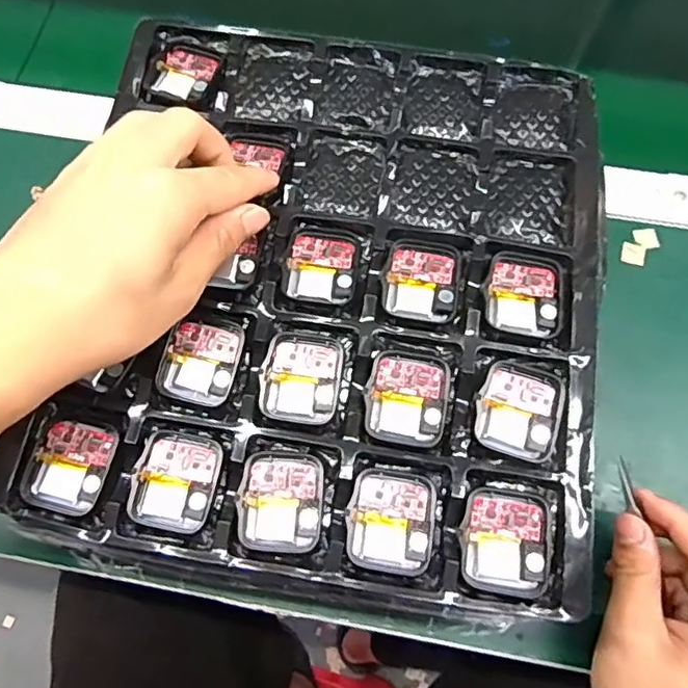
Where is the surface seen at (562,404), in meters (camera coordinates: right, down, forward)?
(0.100, 0.027, 0.282)

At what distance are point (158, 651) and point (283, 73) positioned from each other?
1.652 ft

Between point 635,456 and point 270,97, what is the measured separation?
32.2cm

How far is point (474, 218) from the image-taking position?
317mm

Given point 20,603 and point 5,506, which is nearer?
point 5,506

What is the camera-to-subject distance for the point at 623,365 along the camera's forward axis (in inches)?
16.77

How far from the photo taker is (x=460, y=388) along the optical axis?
0.955 feet

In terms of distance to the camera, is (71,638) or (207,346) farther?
(71,638)

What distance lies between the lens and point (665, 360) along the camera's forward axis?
422 mm

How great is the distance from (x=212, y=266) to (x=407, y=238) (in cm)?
10.0

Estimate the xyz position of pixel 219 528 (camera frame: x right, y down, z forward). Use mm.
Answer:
(-55, 80, 267)

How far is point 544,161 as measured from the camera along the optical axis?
32.7 cm

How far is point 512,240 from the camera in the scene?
311 millimetres

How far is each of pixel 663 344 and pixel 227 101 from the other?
0.330m

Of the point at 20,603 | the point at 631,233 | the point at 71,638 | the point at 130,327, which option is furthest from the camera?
the point at 20,603

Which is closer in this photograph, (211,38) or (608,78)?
(211,38)

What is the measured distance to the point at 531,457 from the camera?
282 millimetres

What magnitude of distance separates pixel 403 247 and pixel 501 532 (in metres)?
0.141

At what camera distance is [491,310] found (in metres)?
0.296

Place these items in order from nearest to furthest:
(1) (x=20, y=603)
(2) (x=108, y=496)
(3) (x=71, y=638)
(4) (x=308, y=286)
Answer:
1. (2) (x=108, y=496)
2. (4) (x=308, y=286)
3. (3) (x=71, y=638)
4. (1) (x=20, y=603)

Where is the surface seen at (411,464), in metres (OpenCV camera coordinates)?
(0.031, 0.055, 0.281)

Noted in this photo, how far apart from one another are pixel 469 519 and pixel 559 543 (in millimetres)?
40

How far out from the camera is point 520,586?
265 millimetres
